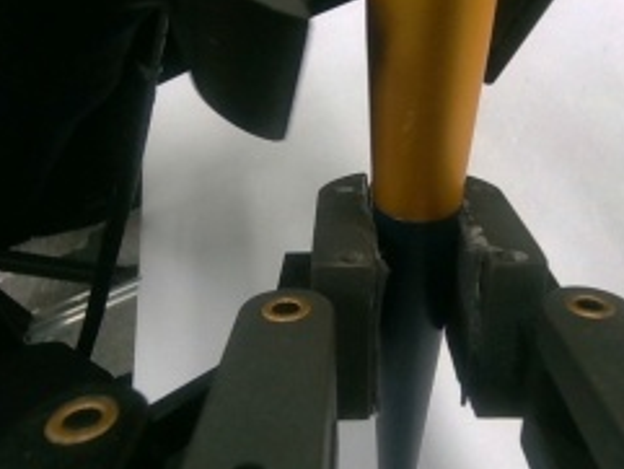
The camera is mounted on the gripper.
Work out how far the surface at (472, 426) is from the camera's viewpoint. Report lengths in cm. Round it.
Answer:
18 centimeters
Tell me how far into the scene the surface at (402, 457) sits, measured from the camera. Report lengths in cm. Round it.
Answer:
12 centimeters
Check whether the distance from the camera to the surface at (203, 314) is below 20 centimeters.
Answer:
no
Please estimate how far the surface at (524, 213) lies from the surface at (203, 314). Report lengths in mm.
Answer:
148 millimeters
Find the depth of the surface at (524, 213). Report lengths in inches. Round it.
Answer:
9 inches
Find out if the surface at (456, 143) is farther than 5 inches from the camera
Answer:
no
